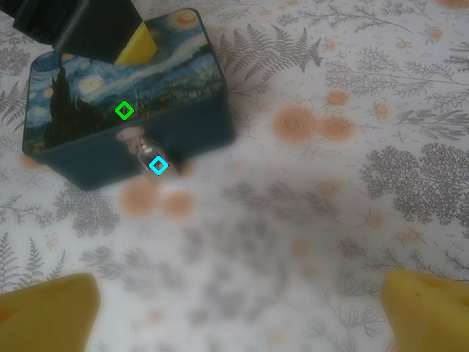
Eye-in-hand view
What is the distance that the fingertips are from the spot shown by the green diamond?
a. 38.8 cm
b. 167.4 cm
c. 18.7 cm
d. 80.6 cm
c
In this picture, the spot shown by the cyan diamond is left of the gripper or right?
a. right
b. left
b
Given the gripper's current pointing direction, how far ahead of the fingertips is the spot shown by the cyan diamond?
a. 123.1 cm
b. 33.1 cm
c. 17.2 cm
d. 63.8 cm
c
